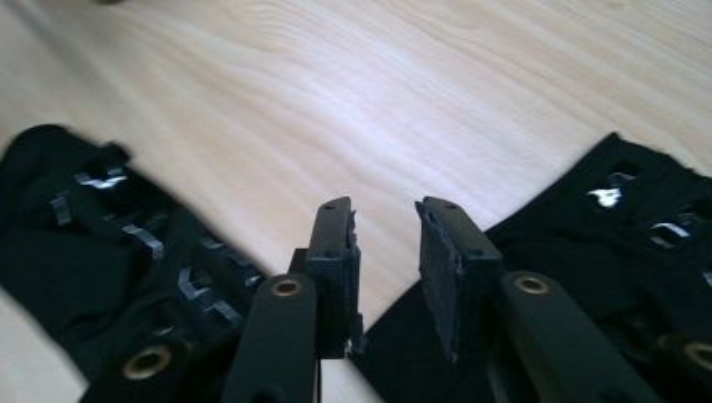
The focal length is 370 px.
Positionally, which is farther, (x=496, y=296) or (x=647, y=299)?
(x=647, y=299)

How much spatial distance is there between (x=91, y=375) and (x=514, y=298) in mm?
206

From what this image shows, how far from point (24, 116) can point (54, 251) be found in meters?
0.128

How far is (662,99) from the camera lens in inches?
7.94

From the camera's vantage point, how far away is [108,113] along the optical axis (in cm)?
24.6

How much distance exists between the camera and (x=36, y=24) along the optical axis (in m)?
0.285

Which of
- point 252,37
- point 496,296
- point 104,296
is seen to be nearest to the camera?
point 496,296

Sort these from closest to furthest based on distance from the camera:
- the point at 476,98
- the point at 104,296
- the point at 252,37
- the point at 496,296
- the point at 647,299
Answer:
the point at 496,296 < the point at 647,299 < the point at 104,296 < the point at 476,98 < the point at 252,37

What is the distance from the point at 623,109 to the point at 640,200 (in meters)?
0.059

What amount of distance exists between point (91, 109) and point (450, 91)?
0.241 metres

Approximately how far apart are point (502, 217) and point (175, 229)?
17.5 centimetres

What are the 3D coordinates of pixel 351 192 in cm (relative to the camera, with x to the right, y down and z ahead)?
(-0.2, -0.5, 20.6)

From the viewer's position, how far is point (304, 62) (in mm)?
240

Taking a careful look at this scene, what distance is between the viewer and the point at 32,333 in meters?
0.199

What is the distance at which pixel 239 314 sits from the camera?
173 millimetres

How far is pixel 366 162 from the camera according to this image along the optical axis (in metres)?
0.211

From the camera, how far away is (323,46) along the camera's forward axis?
0.798ft

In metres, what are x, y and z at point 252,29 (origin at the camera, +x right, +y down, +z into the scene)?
(-0.072, -0.121, 0.256)

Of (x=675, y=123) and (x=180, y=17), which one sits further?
(x=180, y=17)

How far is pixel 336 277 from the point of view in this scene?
0.075 meters

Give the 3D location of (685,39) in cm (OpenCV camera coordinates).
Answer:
(19.3, -9.5, 21.3)

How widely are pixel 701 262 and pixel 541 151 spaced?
85 mm

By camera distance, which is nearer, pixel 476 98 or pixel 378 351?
pixel 378 351
